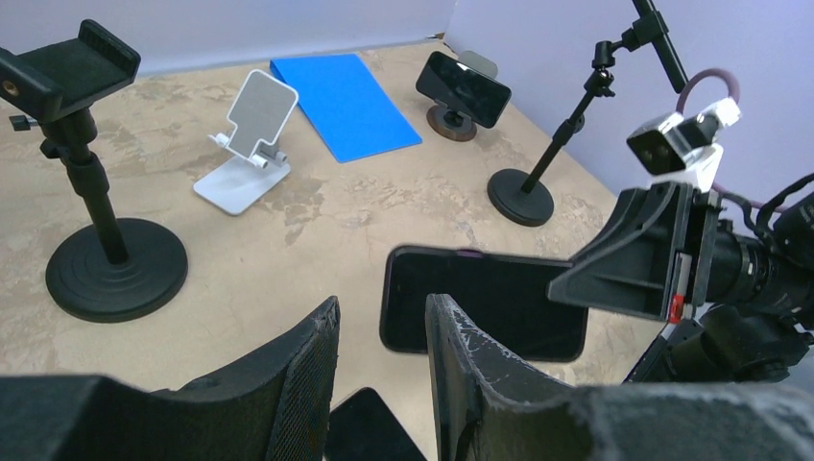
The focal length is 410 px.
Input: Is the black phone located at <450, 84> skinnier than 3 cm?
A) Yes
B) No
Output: B) No
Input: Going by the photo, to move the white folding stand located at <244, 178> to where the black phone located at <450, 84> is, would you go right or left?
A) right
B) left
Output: A) right
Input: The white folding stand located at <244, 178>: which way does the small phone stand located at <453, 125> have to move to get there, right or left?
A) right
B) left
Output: B) left
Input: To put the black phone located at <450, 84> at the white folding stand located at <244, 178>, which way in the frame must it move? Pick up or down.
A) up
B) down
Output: B) down
